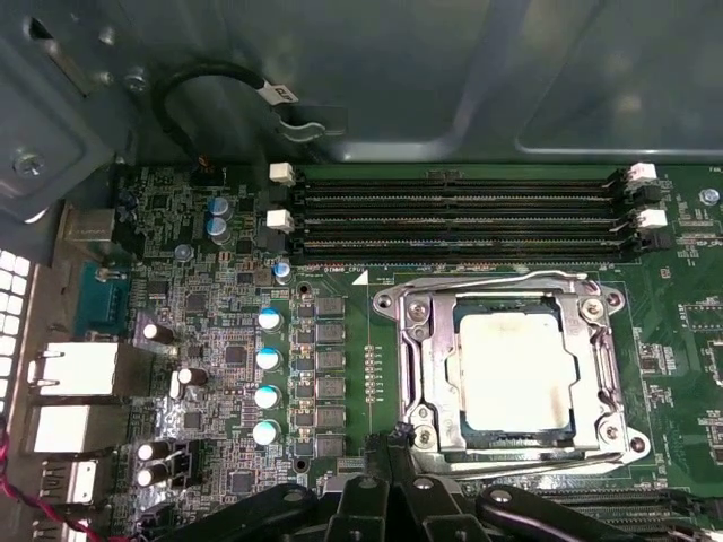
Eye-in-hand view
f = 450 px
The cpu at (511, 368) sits 16.8 centimetres from the camera.
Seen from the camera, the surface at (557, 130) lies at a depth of 18.1 centimetres.
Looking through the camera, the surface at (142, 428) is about 16.7 centimetres away.
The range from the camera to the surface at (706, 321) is 18.3 centimetres.
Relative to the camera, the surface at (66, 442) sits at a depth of 13.8 centimetres.
